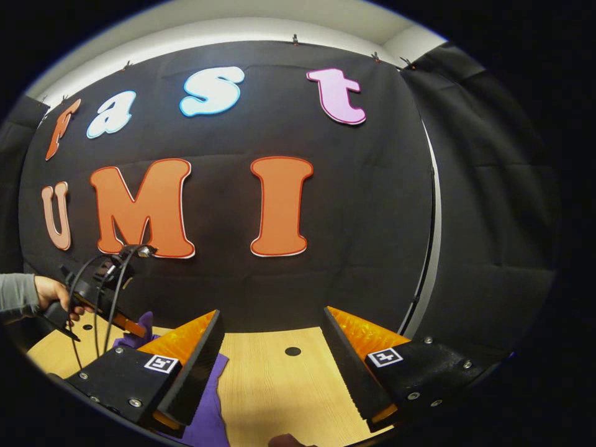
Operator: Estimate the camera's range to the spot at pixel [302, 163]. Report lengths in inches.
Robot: 20.0 inches.
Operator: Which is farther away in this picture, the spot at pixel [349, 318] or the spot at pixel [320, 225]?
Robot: The spot at pixel [320, 225].
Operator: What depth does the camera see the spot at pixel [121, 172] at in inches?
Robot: 14.4 inches.
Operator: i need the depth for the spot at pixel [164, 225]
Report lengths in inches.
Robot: 16.9 inches.
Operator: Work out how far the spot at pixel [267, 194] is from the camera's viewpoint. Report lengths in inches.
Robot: 19.6 inches.
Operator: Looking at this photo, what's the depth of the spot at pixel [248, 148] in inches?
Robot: 18.2 inches.
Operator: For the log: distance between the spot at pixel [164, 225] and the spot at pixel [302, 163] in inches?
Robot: 16.1 inches.
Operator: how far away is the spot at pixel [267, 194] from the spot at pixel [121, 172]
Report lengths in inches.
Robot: 16.6 inches.
